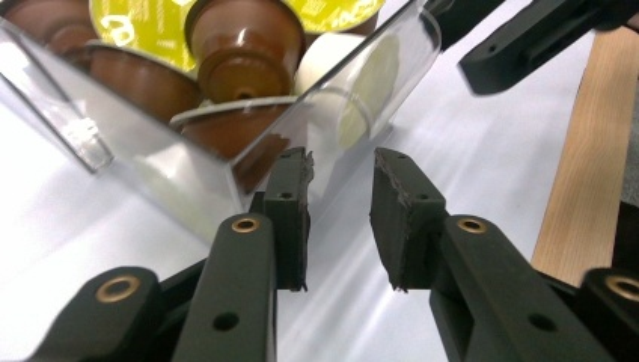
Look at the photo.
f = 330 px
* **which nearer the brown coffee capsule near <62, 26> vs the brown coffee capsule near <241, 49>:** The brown coffee capsule near <241, 49>
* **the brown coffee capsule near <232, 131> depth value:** 10 cm
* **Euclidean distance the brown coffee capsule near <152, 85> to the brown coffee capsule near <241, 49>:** 4 cm
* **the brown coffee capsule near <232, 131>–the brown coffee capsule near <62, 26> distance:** 11 cm
